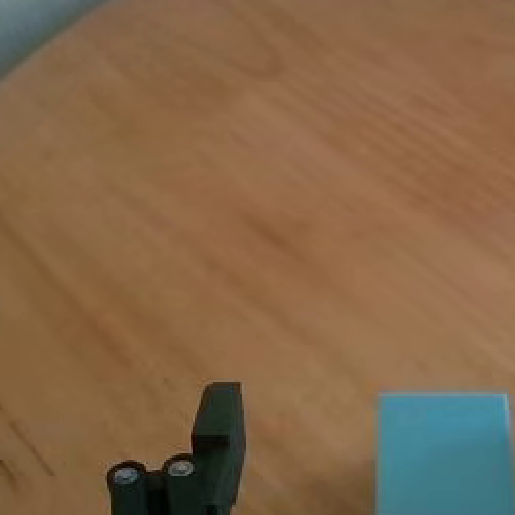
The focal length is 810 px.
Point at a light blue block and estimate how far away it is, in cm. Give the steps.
Pixel: (446, 487)
Edges: (378, 472), (513, 472)
Apparent size = 513 - 378 = 135 px
Real size ~ 2.9 cm
Distance from the camera = focal length * real size / apparent size = 810 * 2.9 / 135 = 17.4 cm
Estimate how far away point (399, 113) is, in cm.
30.8
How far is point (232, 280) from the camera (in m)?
0.25
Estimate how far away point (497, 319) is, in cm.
23.6
